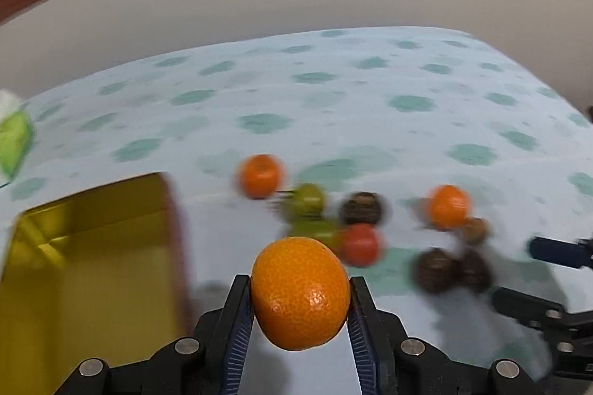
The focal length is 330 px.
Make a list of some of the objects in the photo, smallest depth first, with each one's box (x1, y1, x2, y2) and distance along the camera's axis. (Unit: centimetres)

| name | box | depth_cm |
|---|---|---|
| dark brown fruit | [460, 249, 493, 294] | 21.2 |
| dark brown fruit | [413, 248, 460, 294] | 22.3 |
| red tomato | [339, 223, 384, 267] | 23.8 |
| green fruit | [289, 218, 339, 251] | 24.2 |
| dark brown fruit | [461, 218, 490, 246] | 24.8 |
| green fruit | [286, 183, 325, 221] | 26.2 |
| dark brown fruit | [339, 192, 383, 226] | 26.4 |

